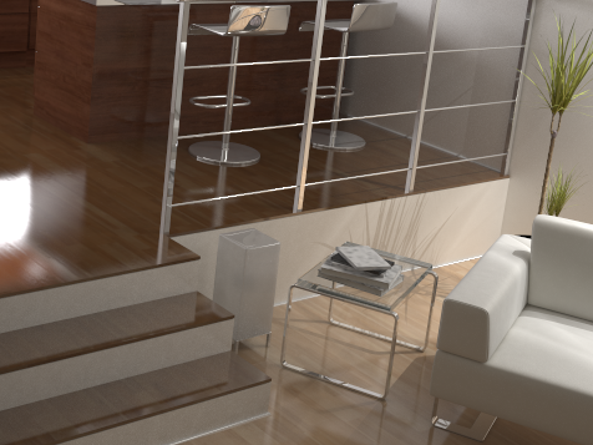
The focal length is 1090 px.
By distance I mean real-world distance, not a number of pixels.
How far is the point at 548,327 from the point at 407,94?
252cm

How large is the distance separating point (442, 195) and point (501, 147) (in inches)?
22.6

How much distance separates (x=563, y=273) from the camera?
448cm

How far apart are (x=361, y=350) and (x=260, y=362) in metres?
0.48

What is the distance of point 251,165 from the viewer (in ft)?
18.8

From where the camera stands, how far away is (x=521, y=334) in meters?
4.27

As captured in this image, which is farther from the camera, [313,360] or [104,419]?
[313,360]

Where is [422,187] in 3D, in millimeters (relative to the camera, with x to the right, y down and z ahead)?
(645, -186, 5703)

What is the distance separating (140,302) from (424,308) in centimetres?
163

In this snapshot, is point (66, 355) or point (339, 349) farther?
point (339, 349)

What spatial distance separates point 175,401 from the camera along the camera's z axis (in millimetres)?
3942

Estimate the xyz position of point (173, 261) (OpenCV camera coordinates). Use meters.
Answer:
(-0.49, 0.15, 4.36)

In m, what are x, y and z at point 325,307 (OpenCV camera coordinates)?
(0.13, 0.39, 5.26)

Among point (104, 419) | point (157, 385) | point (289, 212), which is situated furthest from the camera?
point (289, 212)

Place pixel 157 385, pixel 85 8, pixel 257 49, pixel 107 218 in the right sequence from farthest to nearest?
1. pixel 257 49
2. pixel 85 8
3. pixel 107 218
4. pixel 157 385

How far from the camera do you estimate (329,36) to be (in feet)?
21.8

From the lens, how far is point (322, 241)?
5275mm

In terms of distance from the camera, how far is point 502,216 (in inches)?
243

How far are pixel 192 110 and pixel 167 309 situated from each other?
2.08 metres

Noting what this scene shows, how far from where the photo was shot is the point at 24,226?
451 centimetres

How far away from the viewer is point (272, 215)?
502cm

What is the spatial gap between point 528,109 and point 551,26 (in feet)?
1.52
